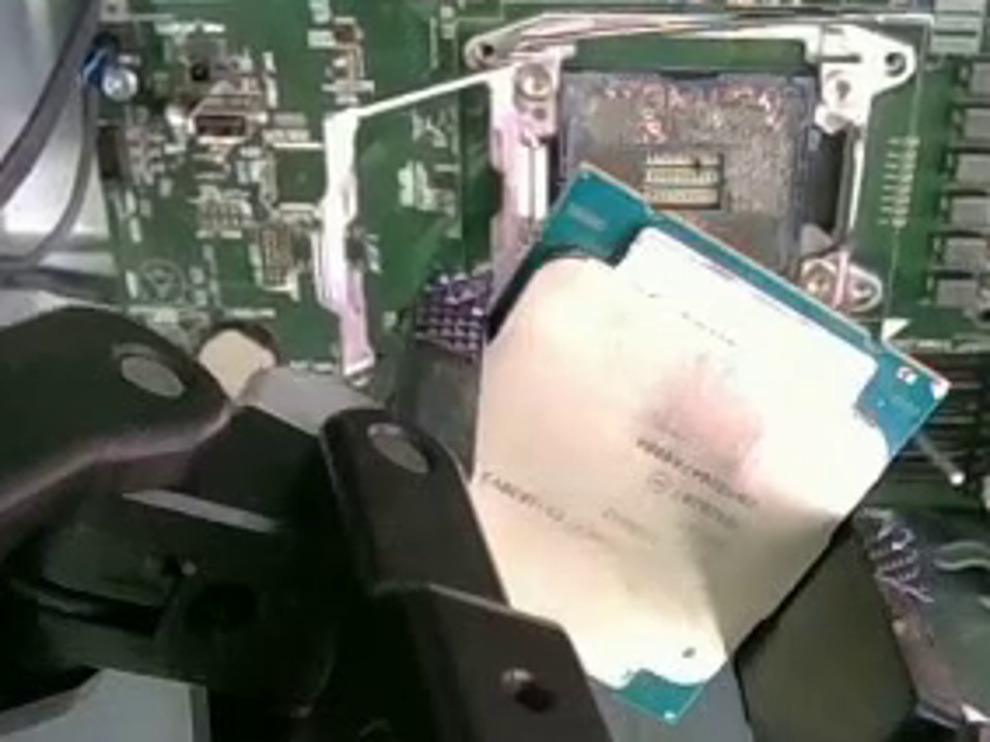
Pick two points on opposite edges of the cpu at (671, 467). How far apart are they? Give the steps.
Physical size ≈ 4.2 cm
Edge pixels: (483, 351), (816, 558)
Apparent size = √((816 - 483)² + (558 - 351)²) = 392 px
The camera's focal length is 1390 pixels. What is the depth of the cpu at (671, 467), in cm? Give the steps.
Distance from the camera = focal length × physical size / apparent size = 1390 × 4.2 / 392 = 14.9 cm
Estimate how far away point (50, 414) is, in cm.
9.4
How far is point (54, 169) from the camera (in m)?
0.35
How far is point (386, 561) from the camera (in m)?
0.10
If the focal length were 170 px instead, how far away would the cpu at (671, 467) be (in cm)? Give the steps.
Distance from the camera = focal length × physical size / apparent size = 170 × 4.2 / 392 = 1.8 cm
